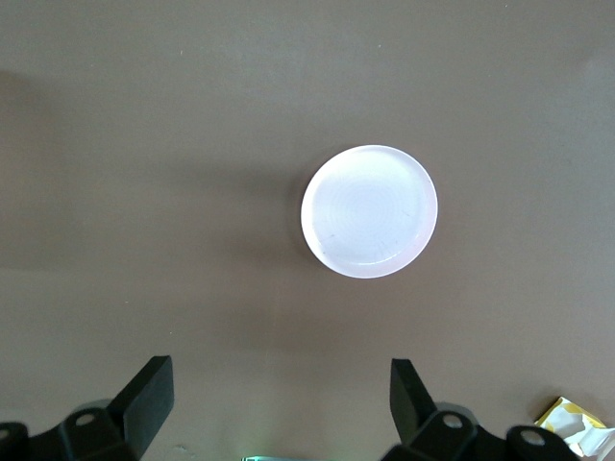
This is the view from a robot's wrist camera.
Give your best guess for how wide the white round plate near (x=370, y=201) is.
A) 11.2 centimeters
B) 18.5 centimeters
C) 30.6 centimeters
B)
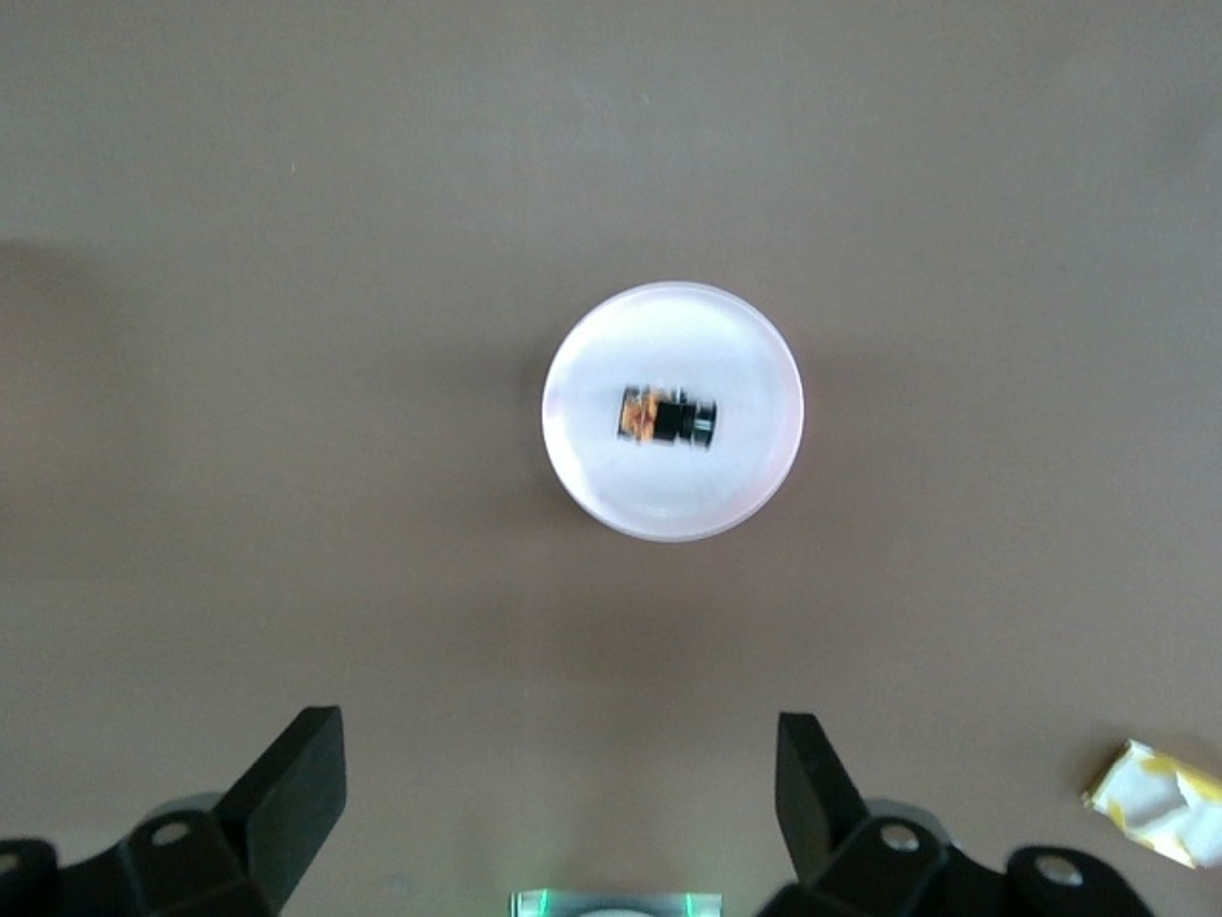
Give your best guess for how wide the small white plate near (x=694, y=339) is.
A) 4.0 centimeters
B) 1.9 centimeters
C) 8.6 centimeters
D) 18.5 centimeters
D)
